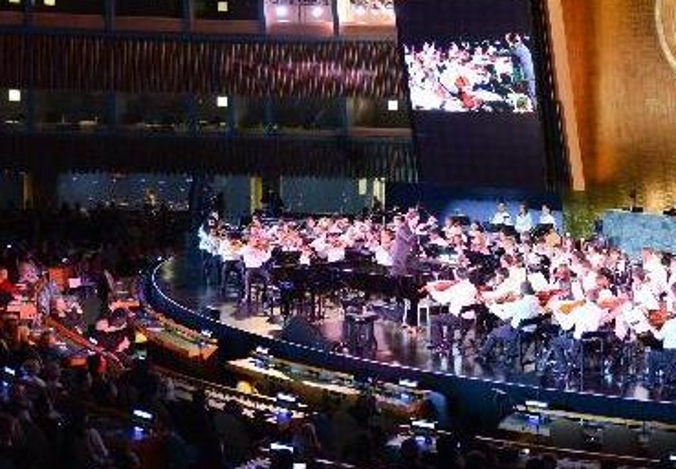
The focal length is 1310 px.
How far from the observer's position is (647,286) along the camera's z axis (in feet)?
45.0

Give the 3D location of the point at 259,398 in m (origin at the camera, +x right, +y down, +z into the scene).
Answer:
(-0.76, 1.61, 12.93)

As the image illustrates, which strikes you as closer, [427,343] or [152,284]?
[427,343]

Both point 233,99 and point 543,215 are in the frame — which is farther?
point 233,99

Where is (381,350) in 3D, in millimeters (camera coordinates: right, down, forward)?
(553, 1454, 16341)

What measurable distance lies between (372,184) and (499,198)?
4.87 m

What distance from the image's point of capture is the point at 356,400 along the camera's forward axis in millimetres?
13132

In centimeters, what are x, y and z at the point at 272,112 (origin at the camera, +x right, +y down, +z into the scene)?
(-144, -270, 2936)

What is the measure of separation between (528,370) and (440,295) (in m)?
1.34

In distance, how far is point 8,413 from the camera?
36.4 ft

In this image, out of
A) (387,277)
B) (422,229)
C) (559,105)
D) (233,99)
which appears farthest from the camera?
(233,99)

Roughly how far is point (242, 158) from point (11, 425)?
18.4m

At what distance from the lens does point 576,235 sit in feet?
80.3

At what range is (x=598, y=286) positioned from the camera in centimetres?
1378

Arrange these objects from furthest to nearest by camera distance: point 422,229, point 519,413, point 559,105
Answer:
1. point 559,105
2. point 422,229
3. point 519,413

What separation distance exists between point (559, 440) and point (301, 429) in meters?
2.58

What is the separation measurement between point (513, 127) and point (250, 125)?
25.4ft

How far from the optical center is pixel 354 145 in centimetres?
2839

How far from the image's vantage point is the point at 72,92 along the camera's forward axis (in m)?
29.3

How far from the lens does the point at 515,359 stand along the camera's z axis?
607 inches

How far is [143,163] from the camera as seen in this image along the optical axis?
2851 cm

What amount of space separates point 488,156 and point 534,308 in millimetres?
10639

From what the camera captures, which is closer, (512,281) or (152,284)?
(512,281)
